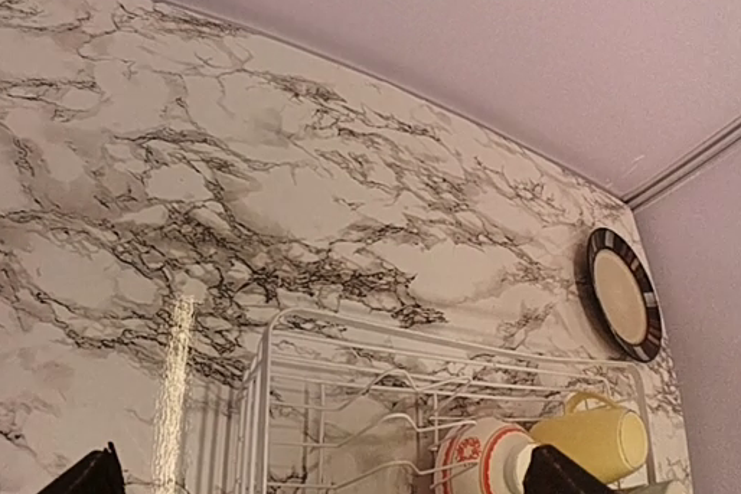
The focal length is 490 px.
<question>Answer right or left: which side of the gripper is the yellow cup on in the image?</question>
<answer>Right</answer>
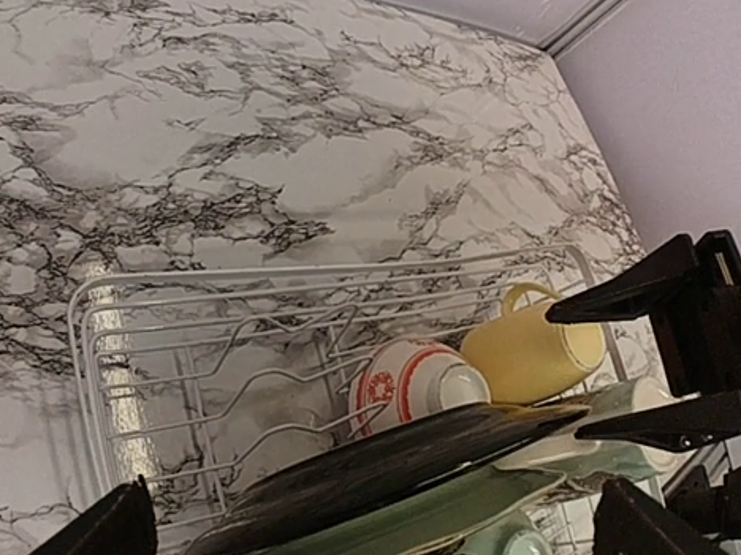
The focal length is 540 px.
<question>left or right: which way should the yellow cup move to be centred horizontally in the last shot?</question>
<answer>Left</answer>
